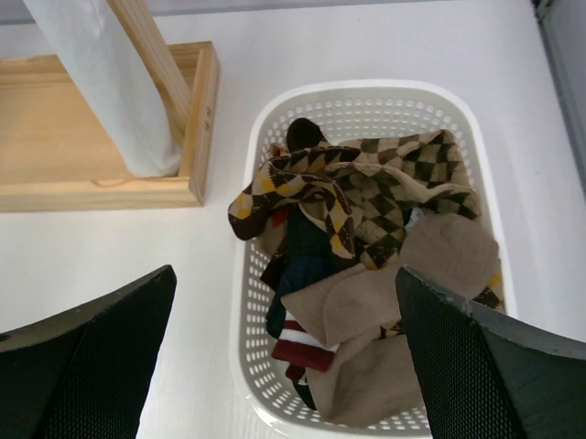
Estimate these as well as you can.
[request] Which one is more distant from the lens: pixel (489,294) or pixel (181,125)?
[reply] For pixel (489,294) versus pixel (181,125), the deeper object is pixel (181,125).
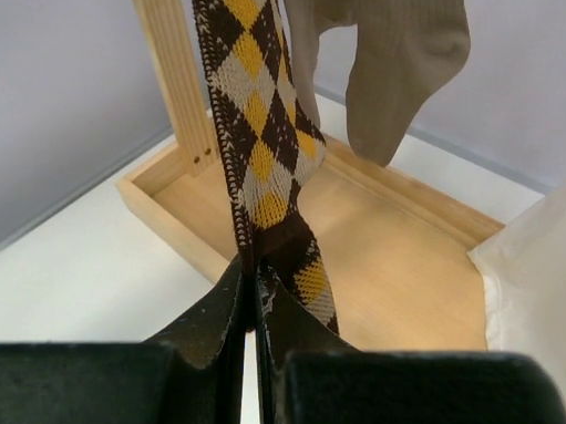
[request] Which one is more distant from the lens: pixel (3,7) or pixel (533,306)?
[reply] For pixel (3,7) versus pixel (533,306), the deeper object is pixel (3,7).
